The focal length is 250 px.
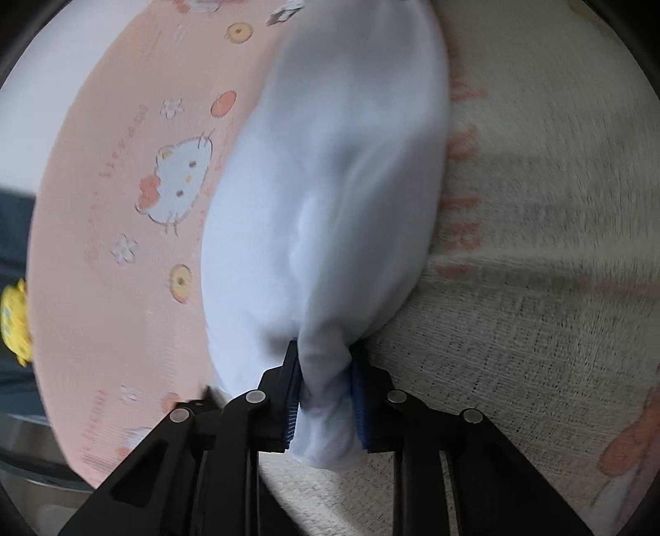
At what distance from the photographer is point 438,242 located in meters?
0.093

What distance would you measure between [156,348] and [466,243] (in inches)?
21.96

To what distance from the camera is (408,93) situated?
0.093 metres

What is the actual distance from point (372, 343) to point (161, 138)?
1.807 feet

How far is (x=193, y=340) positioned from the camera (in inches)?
14.73

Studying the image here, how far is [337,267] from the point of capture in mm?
99

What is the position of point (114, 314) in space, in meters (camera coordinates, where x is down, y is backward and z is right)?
(0.072, -0.380, -0.435)

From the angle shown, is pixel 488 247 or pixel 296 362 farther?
pixel 296 362

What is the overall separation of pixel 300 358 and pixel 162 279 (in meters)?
0.441

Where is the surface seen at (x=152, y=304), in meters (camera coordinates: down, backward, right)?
(0.050, -0.416, -0.346)

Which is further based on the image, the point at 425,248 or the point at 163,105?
the point at 163,105

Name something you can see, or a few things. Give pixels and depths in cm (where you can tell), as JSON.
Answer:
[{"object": "cream waffle-weave blanket", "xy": [536, 297]}, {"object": "red bow", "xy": [148, 193], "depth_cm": 38.9}, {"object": "white garment", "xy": [330, 198], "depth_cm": 11.4}, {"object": "pink blanket", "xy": [123, 256], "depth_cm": 38.1}]

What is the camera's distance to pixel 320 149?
12.1cm

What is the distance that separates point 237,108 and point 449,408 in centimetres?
49.9

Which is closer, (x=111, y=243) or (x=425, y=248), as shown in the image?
(x=425, y=248)

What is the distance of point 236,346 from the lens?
14.4 centimetres

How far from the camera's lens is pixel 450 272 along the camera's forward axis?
85 millimetres

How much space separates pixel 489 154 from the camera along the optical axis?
74 mm
